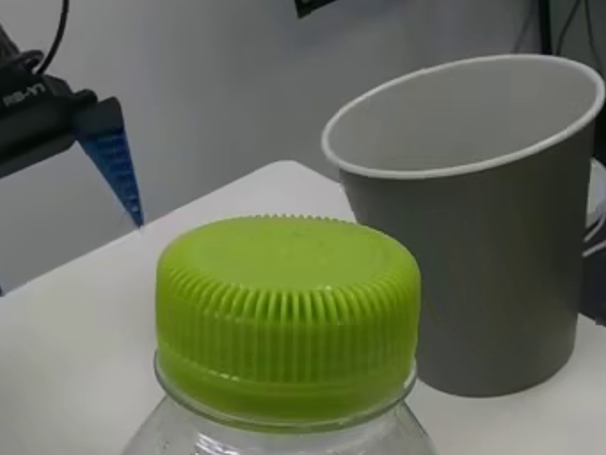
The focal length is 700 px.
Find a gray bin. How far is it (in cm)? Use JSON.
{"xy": [491, 185], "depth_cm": 45.5}
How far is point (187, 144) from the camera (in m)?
1.952
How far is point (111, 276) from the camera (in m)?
0.980
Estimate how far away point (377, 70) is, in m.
2.137
